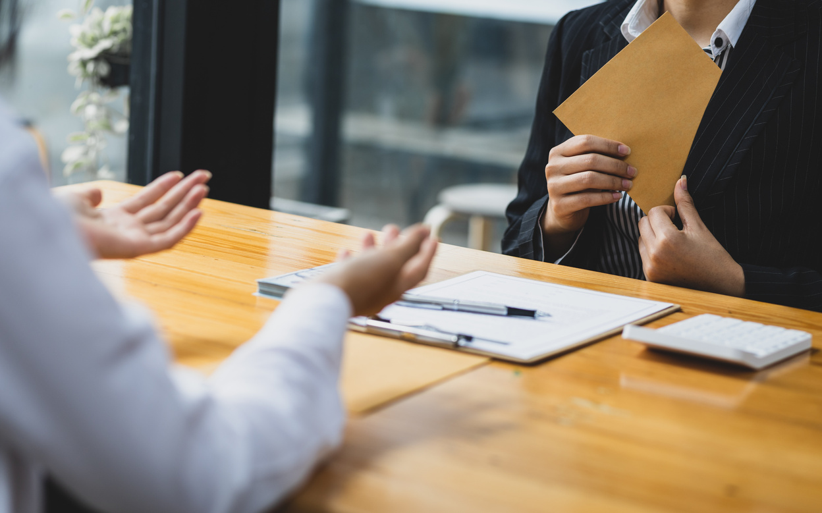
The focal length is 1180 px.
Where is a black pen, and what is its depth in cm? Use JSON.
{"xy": [468, 307], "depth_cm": 97.6}
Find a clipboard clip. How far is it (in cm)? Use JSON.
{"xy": [413, 333], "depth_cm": 90.0}
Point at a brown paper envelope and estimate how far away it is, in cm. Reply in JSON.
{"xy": [648, 106], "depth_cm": 116.0}
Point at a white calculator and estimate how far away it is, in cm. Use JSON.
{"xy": [724, 340], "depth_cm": 92.1}
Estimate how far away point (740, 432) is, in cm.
78.3
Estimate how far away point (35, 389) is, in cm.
59.9
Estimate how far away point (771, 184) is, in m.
1.280
